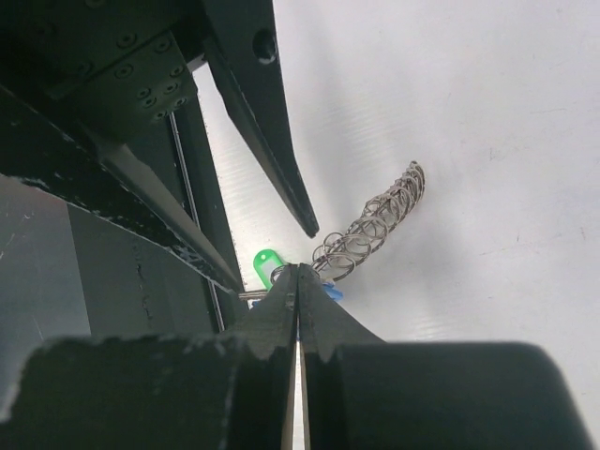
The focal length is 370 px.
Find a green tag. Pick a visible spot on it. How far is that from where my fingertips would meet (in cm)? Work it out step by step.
Where the fingertips would meet: pixel (297, 273), depth ~ 14.9 cm
Green tag: pixel (265, 265), depth ~ 31.6 cm
Ahead = object depth - fingertip depth = 31.6 - 14.9 = 16.7 cm
Right of the fingertips ~ -2.9 cm
Down from the fingertips ~ 1.3 cm
Straight-line distance = sqrt(ahead**2 + right**2 + down**2) = sqrt(16.7**2 + (-2.9)**2 + 1.3**2) = 17.0 cm
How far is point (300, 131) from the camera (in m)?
0.32
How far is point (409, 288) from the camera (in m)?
0.29
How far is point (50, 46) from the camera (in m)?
0.09
